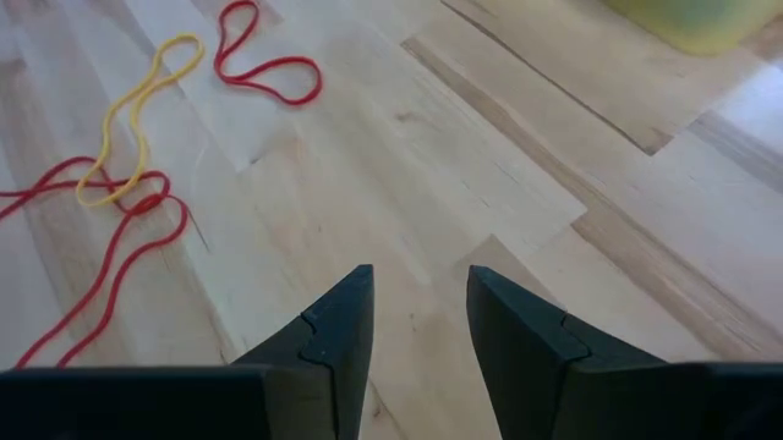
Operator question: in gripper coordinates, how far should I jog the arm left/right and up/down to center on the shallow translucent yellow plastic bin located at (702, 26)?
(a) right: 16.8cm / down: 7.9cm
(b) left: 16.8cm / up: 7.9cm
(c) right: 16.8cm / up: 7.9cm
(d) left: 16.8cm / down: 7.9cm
c
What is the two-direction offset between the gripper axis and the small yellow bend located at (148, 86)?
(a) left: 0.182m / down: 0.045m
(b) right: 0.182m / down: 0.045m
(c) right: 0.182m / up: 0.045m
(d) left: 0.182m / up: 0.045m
d
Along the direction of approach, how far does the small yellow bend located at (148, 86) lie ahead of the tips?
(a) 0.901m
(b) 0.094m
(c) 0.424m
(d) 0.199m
d
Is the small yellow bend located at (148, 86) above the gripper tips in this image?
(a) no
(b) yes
b
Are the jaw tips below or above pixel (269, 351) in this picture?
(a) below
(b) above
b
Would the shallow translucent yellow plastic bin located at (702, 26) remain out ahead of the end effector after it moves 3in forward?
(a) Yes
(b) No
a
